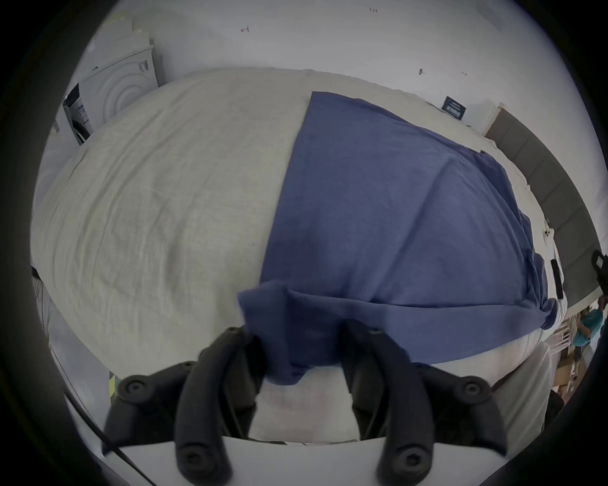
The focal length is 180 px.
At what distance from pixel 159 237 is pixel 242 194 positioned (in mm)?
90

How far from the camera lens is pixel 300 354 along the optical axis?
115 millimetres

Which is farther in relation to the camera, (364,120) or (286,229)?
(364,120)

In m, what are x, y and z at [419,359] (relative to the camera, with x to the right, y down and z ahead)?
(0.107, 0.109, 0.122)

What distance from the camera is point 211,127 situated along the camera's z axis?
8.70 inches

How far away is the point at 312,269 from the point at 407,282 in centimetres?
8.3

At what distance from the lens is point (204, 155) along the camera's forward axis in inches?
7.30

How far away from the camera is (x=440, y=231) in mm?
169

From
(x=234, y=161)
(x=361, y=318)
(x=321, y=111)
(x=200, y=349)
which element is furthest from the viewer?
(x=321, y=111)

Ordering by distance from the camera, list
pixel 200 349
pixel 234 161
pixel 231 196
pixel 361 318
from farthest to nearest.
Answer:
pixel 234 161 > pixel 231 196 > pixel 361 318 > pixel 200 349

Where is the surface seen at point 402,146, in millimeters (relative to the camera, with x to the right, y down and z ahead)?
(165, -165, 246)

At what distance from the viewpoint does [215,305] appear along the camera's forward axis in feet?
0.366

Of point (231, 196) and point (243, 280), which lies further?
point (231, 196)

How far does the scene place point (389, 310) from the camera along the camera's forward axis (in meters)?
0.134

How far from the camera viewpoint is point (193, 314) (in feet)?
0.347

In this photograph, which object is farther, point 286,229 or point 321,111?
point 321,111

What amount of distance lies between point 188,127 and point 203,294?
285 millimetres

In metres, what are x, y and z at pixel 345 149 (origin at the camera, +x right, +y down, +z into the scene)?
(0.054, -0.124, 0.212)

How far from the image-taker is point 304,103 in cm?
28.2

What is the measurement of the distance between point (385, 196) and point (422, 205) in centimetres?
5.4

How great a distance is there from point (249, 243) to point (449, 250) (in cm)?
20.6

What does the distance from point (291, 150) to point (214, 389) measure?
229mm

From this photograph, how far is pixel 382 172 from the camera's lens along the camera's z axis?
0.200 metres
